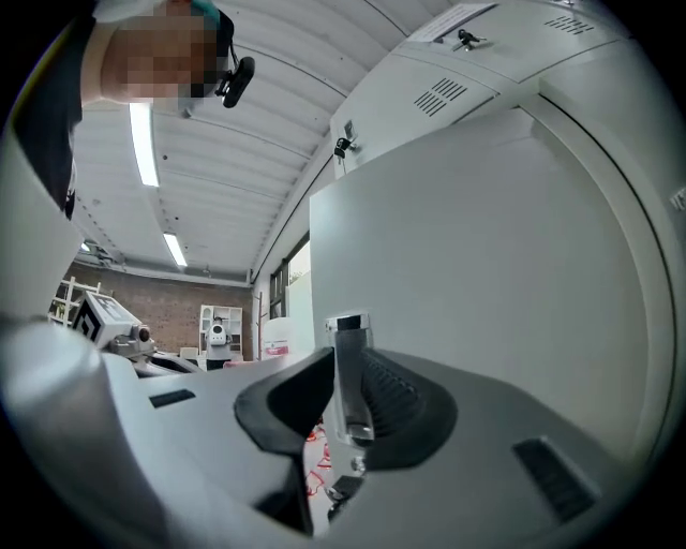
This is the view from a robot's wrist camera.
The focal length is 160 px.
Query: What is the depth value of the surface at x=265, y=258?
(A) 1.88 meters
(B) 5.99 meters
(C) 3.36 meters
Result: C
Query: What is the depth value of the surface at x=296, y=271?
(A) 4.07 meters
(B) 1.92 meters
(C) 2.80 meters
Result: C
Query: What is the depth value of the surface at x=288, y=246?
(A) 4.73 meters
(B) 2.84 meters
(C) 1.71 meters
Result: B
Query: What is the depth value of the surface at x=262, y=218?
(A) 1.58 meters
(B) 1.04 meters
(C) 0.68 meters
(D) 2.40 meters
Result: D
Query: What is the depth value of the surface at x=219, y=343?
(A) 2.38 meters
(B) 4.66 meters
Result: A
